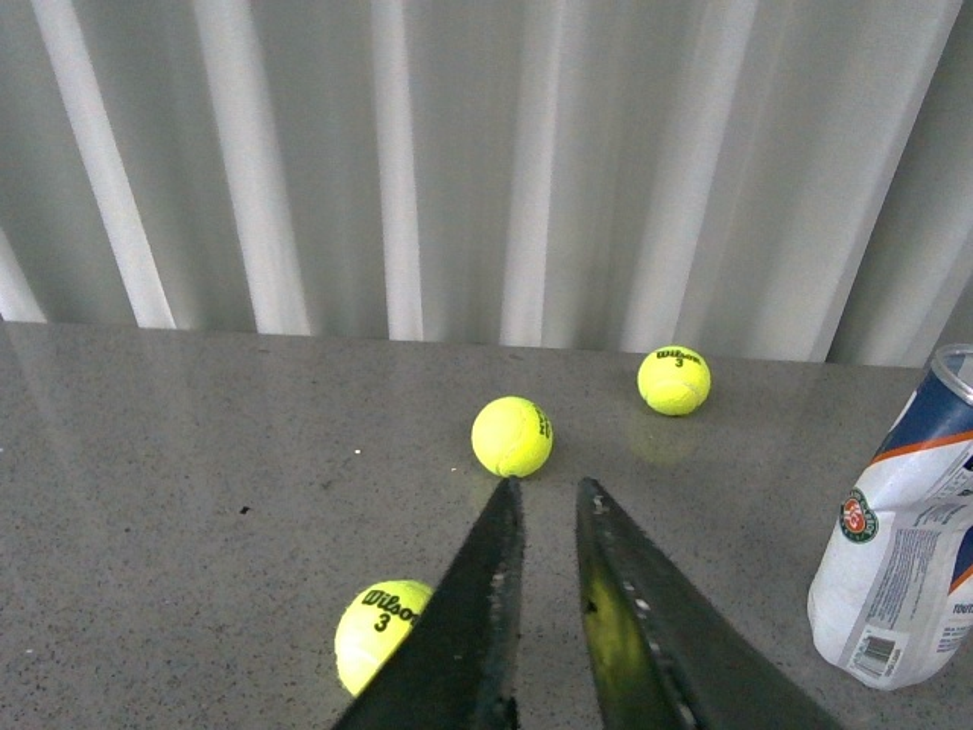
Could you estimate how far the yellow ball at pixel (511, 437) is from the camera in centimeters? 48.3cm
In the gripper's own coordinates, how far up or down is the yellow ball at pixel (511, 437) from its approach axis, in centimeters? 21.6cm down
